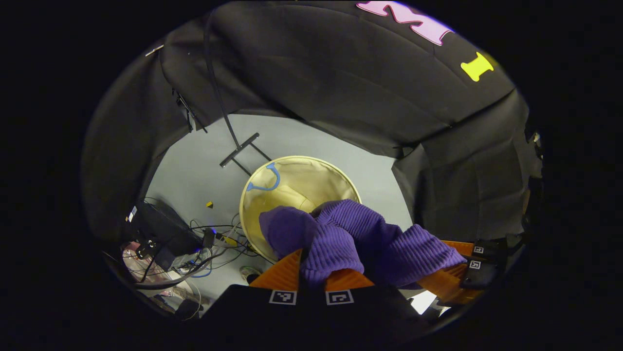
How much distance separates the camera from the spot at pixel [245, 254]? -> Around 0.688 m
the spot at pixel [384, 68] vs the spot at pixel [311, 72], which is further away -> The spot at pixel [311, 72]
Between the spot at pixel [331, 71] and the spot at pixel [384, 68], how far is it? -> Around 0.232 m
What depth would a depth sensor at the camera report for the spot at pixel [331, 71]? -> Around 0.528 m
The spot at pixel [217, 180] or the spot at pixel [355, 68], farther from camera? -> The spot at pixel [217, 180]
